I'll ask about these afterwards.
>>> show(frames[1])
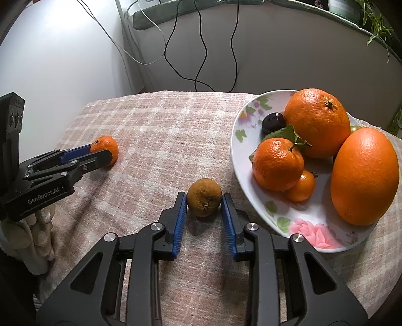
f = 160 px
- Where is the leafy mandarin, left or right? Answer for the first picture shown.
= right
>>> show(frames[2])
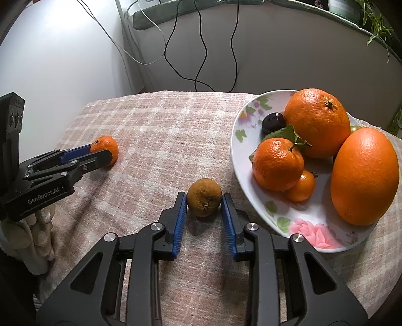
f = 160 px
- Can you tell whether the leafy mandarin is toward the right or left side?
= right
